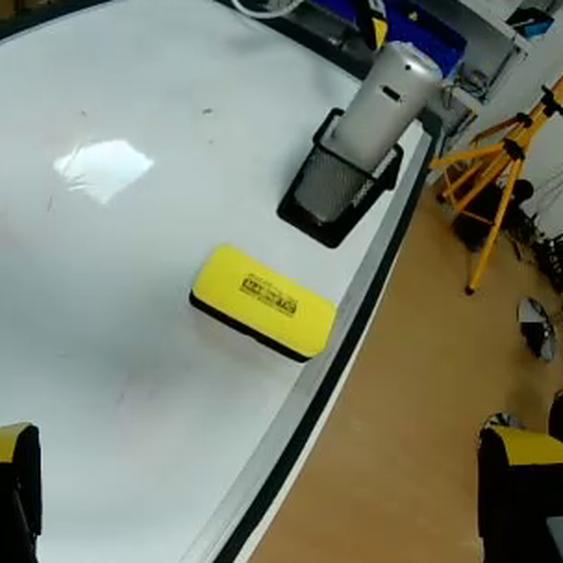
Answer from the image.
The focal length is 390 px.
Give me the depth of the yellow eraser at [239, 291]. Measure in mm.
The depth is 291 millimetres.
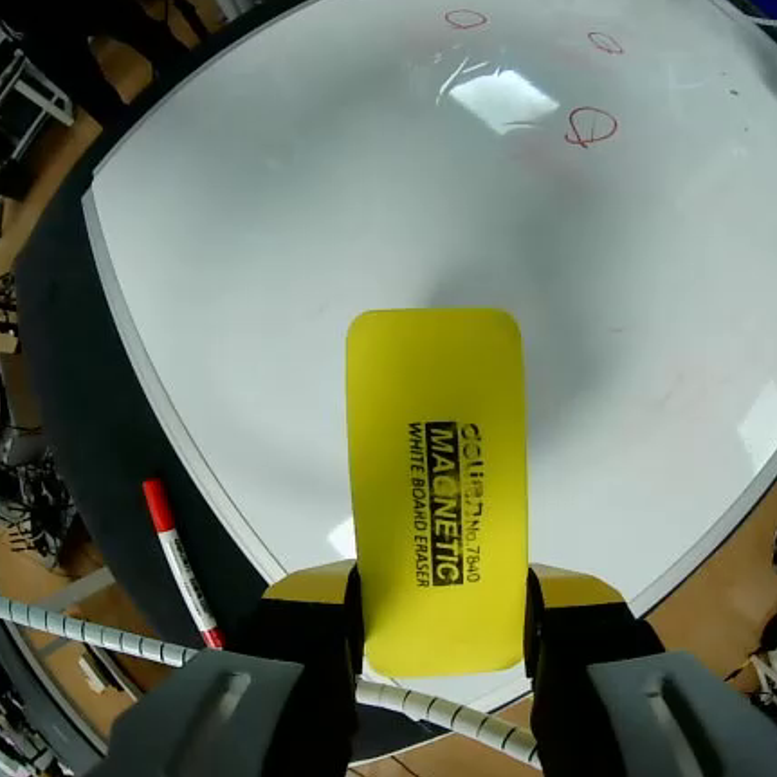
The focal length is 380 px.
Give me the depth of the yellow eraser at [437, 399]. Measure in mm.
The depth is 94 millimetres.
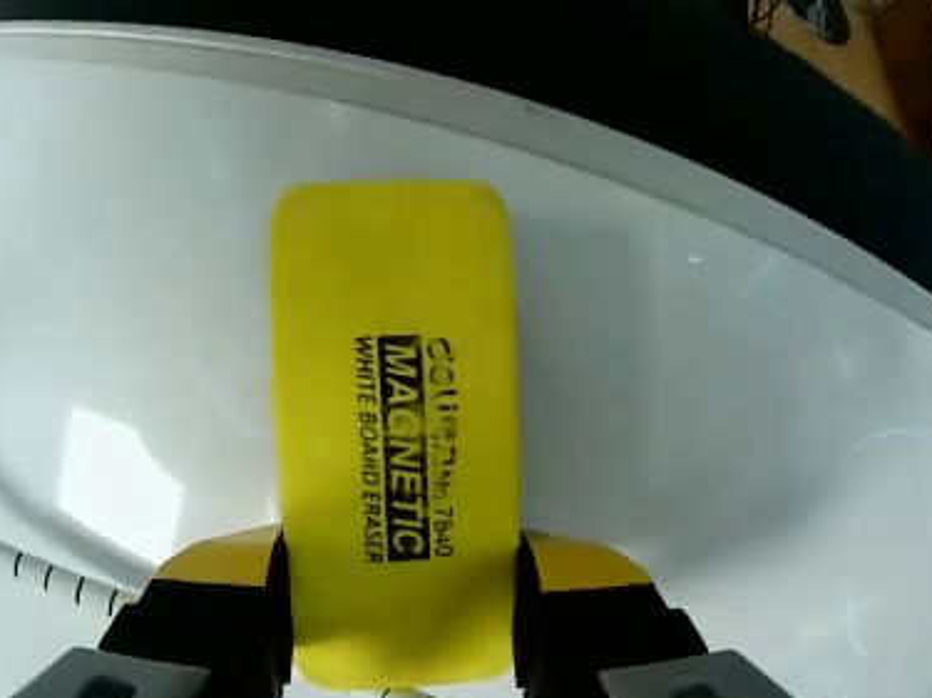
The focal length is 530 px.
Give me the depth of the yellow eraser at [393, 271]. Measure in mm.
The depth is 95 millimetres.
